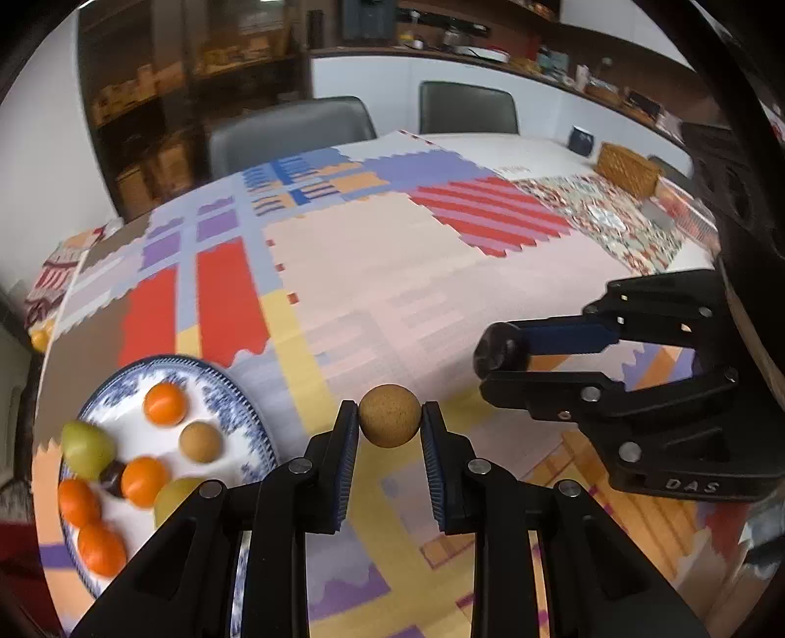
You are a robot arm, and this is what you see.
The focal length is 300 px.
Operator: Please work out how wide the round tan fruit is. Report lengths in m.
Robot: about 0.025 m
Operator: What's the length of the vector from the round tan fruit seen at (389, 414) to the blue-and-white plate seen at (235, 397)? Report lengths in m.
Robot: about 0.118 m
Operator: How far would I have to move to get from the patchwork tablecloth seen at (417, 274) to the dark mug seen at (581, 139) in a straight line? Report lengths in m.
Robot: about 0.879 m
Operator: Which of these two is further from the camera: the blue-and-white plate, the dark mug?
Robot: the dark mug
